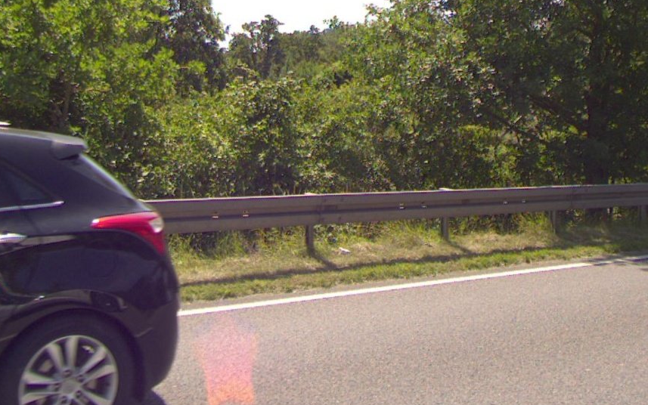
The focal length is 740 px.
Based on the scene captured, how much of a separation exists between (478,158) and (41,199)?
44.3 ft

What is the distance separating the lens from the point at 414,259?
7.99 metres

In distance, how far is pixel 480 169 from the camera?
58.1 ft

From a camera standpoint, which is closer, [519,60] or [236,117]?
[236,117]

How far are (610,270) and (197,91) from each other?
22.1 feet

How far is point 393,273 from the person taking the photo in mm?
7443

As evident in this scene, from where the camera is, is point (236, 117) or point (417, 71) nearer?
point (236, 117)

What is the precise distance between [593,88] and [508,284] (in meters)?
8.53

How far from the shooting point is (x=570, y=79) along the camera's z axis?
12548mm

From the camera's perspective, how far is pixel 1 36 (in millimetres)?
10730

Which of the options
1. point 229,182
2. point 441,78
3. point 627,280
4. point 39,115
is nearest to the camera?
point 229,182

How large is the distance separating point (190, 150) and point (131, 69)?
24.8ft

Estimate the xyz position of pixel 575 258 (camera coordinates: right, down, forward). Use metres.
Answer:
(2.79, 0.58, 8.84)

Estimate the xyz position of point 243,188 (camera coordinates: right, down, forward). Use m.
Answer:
(-0.43, -0.07, 3.88)

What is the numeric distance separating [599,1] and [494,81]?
3128 millimetres

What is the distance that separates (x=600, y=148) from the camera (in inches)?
540

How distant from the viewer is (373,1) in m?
18.4

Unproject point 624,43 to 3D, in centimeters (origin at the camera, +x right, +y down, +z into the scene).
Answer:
(546, -283, 1409)

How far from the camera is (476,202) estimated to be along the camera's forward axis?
915 cm

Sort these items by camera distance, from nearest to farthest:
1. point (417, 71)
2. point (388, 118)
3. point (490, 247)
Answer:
point (490, 247) < point (417, 71) < point (388, 118)

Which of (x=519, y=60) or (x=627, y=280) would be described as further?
(x=519, y=60)

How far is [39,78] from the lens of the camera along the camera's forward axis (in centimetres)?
1061

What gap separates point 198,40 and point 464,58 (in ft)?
68.2
